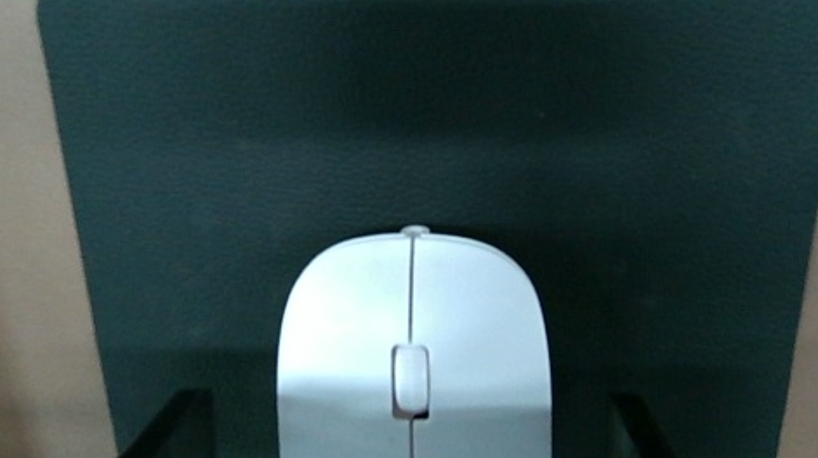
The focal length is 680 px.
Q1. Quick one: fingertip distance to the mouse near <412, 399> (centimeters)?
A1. Approximately 3.0 cm.

